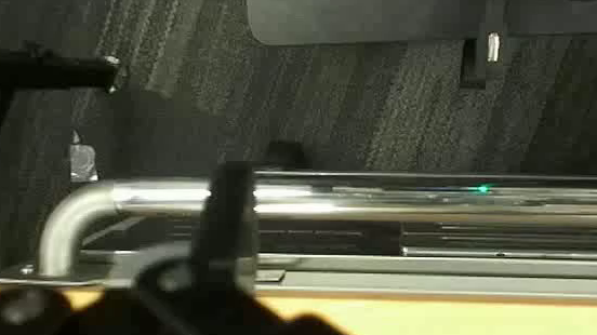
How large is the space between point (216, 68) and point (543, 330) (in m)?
1.01

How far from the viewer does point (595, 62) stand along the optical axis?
1.30 metres

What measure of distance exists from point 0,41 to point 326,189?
1107 mm

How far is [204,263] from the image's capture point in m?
0.12

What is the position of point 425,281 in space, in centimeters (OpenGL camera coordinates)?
(7.9, -7.1, -48.5)

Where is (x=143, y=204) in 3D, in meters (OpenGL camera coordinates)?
(-0.103, -0.025, -0.539)

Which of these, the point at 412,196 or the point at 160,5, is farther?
the point at 160,5

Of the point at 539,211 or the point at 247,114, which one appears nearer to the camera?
the point at 539,211

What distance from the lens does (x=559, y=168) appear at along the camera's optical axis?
1.33 m

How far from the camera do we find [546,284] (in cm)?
47.3

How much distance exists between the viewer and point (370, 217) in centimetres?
52.0

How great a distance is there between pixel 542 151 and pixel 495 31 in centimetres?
88.5

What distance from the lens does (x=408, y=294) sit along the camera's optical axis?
1.566ft

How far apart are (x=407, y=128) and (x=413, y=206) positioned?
85.7 centimetres

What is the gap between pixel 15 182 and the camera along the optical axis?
147.6cm

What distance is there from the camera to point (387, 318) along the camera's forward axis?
48.6 centimetres

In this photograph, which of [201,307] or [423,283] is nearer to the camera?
[201,307]
